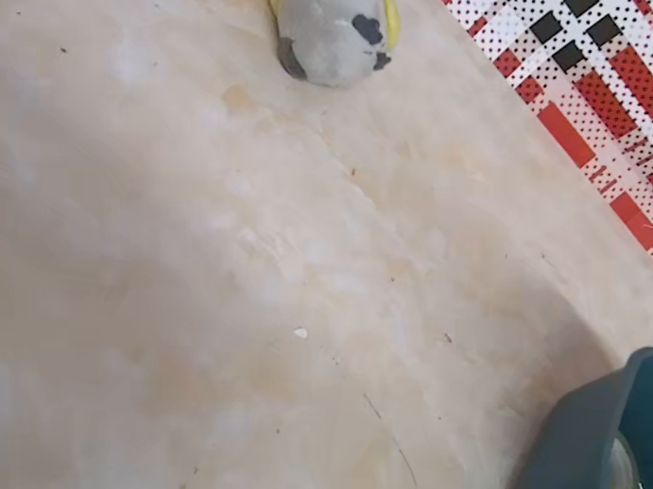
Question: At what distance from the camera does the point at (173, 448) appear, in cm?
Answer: about 23 centimeters

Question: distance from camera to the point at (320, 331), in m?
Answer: about 0.29 meters

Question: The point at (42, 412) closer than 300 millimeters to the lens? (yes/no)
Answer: yes

